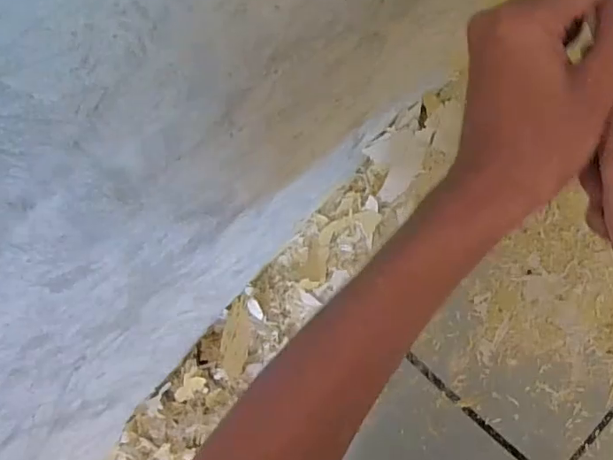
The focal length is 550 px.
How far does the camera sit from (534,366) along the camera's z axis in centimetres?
49.2

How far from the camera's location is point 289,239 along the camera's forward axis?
55.0 centimetres

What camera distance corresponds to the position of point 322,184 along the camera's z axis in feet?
1.614

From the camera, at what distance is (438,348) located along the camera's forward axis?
515 mm

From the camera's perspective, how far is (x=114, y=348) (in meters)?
0.363
